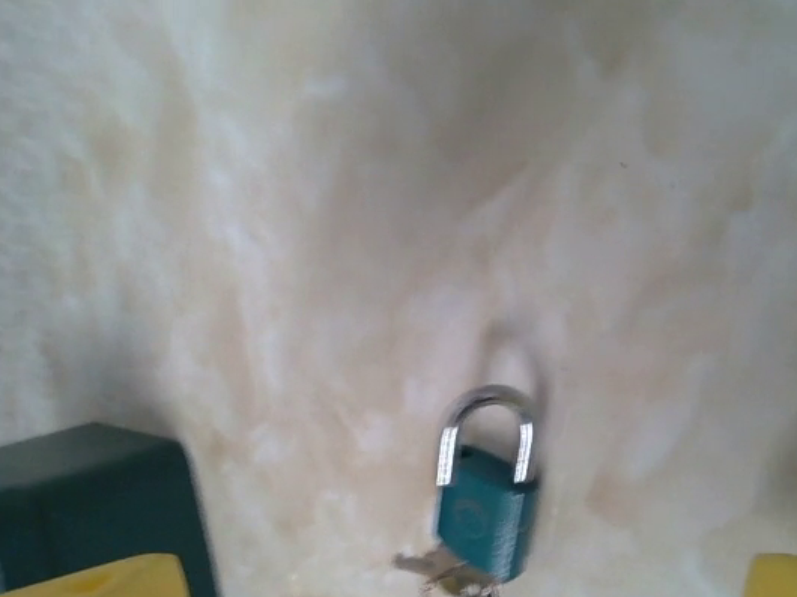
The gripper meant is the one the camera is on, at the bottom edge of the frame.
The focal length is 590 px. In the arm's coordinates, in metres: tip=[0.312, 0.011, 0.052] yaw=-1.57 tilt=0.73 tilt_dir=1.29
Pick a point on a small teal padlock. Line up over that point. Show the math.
Small teal padlock: at (486, 493)
Spot straight below the gripper: (601, 485)
Offset right in the image ≈ -0.023 m
Offset up in the image ≈ -0.006 m
Image right, in the arm's axes = (cos(yaw), sin(yaw)) = (cos(-1.57), sin(-1.57)) = (0.001, -1.000)
Image up, in the arm's axes = (-sin(yaw), cos(yaw)) = (1.000, 0.001)
Move = offset right · image right + offset up · image up = -0.023 · (0.001, -1.000) + (-0.006) · (1.000, 0.001) = (-0.006, 0.023) m
Target = tip + move = (0.312, 0.011) + (-0.006, 0.023) = (0.306, 0.034) m
Distance to move = √((-0.006)² + 0.023²) = 0.024 m
Lined up to begin with (within 0.02 m)? 0.024 ≥ 0.02, so no
